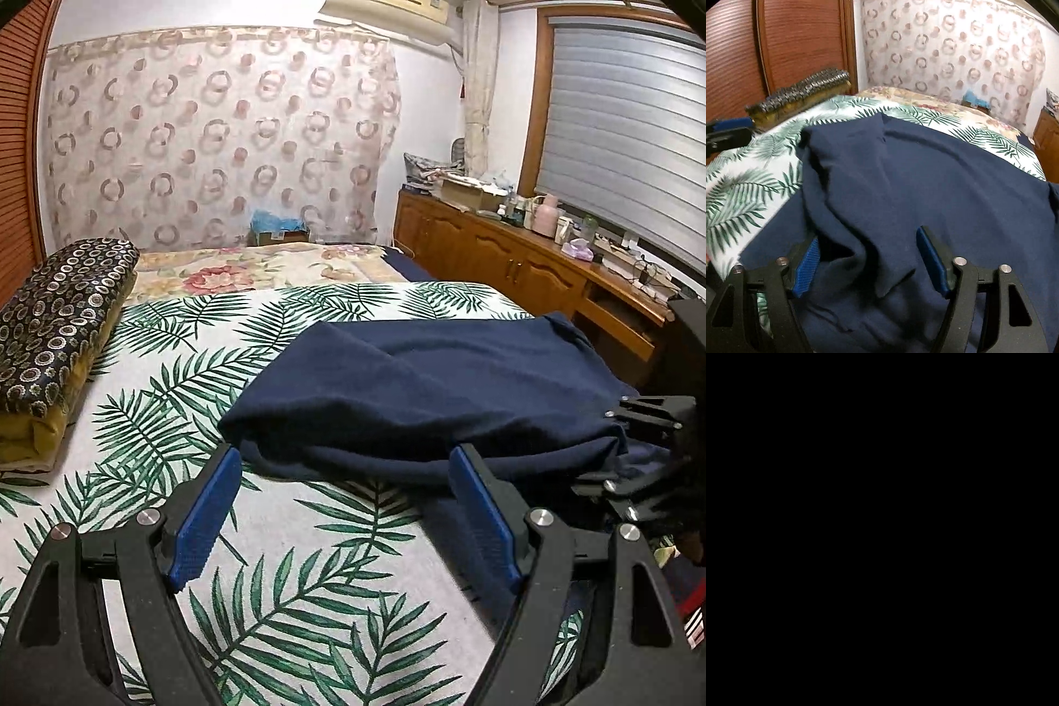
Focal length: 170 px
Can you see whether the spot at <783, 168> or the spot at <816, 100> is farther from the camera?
the spot at <816, 100>
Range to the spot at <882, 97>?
1.196m
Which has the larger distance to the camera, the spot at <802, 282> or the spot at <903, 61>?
the spot at <903, 61>
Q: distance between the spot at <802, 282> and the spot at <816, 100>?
0.388m
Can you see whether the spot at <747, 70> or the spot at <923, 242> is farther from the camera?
the spot at <747, 70>
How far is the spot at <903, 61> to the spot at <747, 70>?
1.717m
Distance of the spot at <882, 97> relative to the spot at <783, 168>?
1.169m
